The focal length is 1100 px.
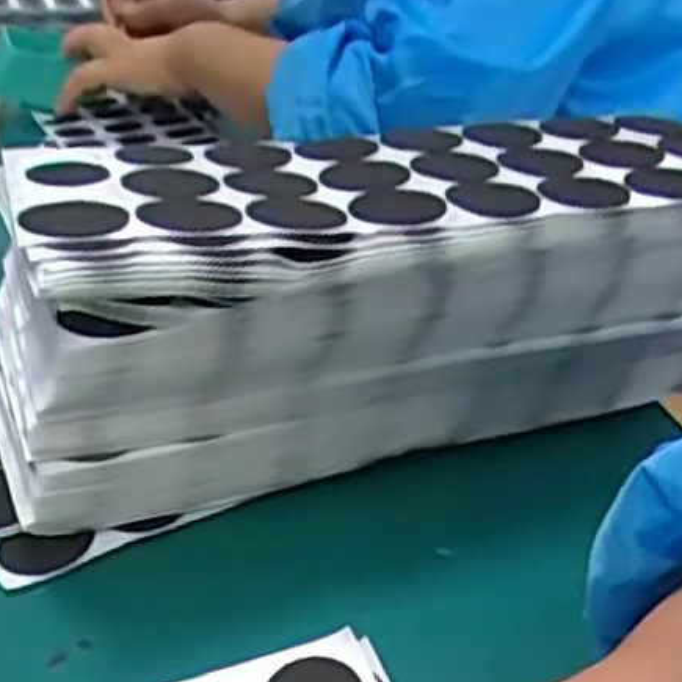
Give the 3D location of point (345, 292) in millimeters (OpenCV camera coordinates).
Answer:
(2, -16, 373)

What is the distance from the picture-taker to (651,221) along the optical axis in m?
0.413

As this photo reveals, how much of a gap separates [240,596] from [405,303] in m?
0.116

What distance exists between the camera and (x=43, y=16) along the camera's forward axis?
127.4 centimetres

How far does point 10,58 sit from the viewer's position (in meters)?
0.877

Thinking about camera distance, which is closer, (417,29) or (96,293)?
(96,293)

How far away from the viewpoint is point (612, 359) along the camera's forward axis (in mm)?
452

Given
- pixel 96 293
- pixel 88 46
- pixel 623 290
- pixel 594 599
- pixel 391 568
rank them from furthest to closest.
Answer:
pixel 88 46 → pixel 623 290 → pixel 391 568 → pixel 96 293 → pixel 594 599

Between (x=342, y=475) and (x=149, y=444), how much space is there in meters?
0.082

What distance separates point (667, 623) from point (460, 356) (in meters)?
0.165

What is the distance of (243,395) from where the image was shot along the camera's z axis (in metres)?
0.383

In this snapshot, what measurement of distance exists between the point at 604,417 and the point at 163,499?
193 mm

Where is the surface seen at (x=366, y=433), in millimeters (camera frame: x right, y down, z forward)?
(10, 35, 416)

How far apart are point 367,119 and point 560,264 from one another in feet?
1.041

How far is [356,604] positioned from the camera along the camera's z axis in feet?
1.175

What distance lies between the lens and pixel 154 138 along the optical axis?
88.3 centimetres

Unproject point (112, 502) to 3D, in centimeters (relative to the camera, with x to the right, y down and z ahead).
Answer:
(-8.1, 5.8, 38.9)

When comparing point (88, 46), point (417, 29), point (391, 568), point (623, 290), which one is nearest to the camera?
point (391, 568)

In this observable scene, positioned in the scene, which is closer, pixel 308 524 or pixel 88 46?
pixel 308 524

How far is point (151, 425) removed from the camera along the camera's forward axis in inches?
14.82

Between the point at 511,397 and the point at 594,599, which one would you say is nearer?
the point at 594,599

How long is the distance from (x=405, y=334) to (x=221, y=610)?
0.382 feet

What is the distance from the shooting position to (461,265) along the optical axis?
0.385 meters
